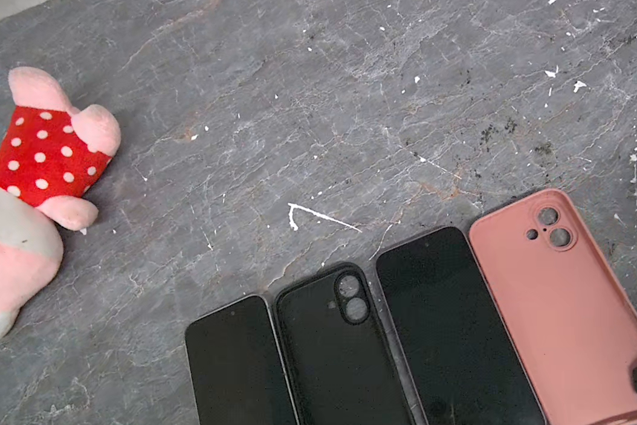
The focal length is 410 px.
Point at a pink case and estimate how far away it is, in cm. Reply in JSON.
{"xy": [582, 339], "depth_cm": 27.0}
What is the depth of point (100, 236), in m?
0.374
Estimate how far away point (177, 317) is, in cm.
33.2
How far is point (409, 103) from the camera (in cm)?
35.7
